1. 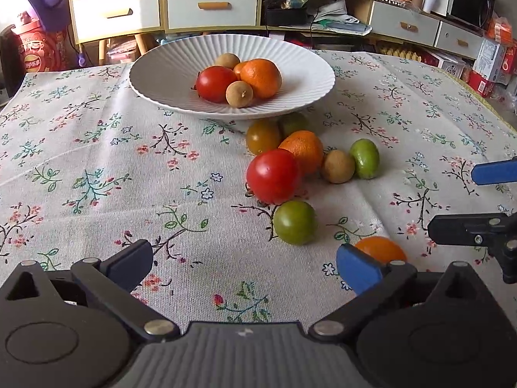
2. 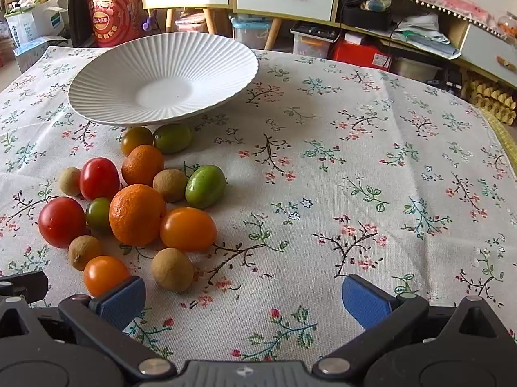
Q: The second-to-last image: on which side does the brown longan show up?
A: right
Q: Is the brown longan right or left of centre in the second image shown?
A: left
